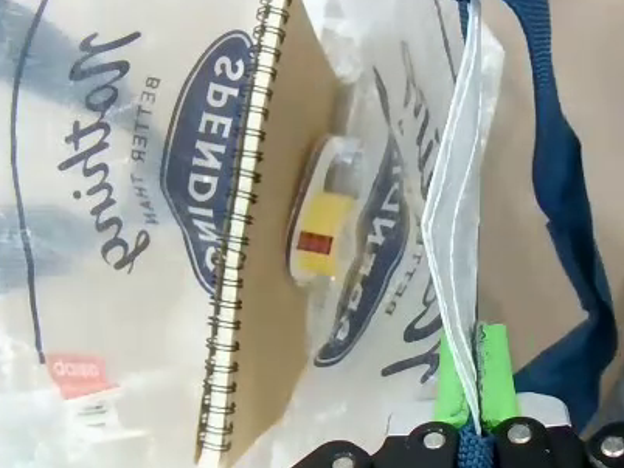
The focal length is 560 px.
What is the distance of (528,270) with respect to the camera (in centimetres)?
31.4

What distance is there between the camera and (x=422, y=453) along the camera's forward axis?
9.9 centimetres

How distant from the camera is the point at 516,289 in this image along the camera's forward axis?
1.035ft

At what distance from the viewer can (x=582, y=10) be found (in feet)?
1.02

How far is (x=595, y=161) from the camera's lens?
31.2 cm

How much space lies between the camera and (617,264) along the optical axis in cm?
31.1

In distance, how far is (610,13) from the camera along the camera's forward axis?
30.7 centimetres

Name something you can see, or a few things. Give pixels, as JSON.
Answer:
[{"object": "brown spiral notebook", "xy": [263, 228]}, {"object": "small yellow-and-clear packet", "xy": [320, 208]}]

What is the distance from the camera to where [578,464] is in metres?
0.09

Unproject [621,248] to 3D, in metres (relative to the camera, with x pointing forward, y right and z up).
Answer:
(0.310, 0.190, -0.009)
